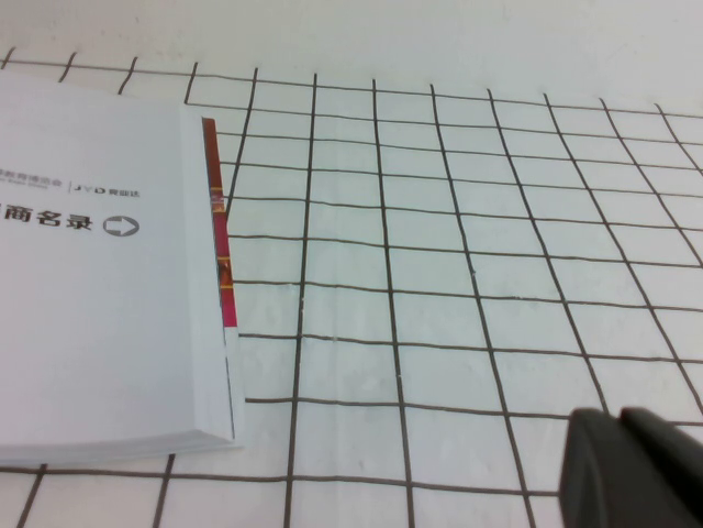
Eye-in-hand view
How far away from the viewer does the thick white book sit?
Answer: 305 millimetres
